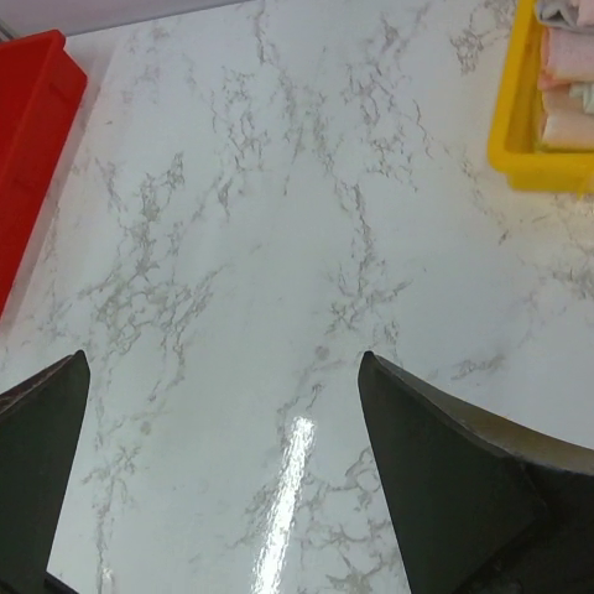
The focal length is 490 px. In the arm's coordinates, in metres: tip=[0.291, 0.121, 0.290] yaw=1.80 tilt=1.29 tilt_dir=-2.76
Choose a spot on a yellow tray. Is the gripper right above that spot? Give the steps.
Yellow tray: pixel (533, 170)
Going straight down, the gripper lands at: (388, 442)
Error right in the picture ≈ 0.133 m
Error up in the picture ≈ 0.173 m
Picture right, in the arm's axes = (cos(yaw), sin(yaw)) = (cos(1.80), sin(1.80)) = (-0.227, 0.974)
Picture up, in the arm's axes = (-sin(yaw), cos(yaw)) = (-0.974, -0.227)
Move = error right × picture right + error up × picture up = 0.133 × (-0.227, 0.974) + 0.173 × (-0.974, -0.227) = (-0.199, 0.090) m
Goal = tip + move = (0.291, 0.121) + (-0.199, 0.090) = (0.092, 0.211) m
Distance to move = √((-0.199)² + 0.090²) = 0.218 m
Lined up (within 0.02 m)? 0.218 ≥ 0.02, so no
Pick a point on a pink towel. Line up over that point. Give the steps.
Pink towel: pixel (572, 56)
Going straight down, the gripper lands at: (388, 442)
Error right in the picture ≈ 0.172 m
Error up in the picture ≈ 0.250 m
Picture right, in the arm's axes = (cos(yaw), sin(yaw)) = (cos(1.80), sin(1.80)) = (-0.227, 0.974)
Picture up, in the arm's axes = (-sin(yaw), cos(yaw)) = (-0.974, -0.227)
Move = error right × picture right + error up × picture up = 0.172 × (-0.227, 0.974) + 0.250 × (-0.974, -0.227) = (-0.283, 0.111) m
Goal = tip + move = (0.291, 0.121) + (-0.283, 0.111) = (0.008, 0.232) m
Distance to move = √((-0.283)² + 0.111²) = 0.304 m
Lined up before the move (within 0.02 m)? 0.304 ≥ 0.02, so no
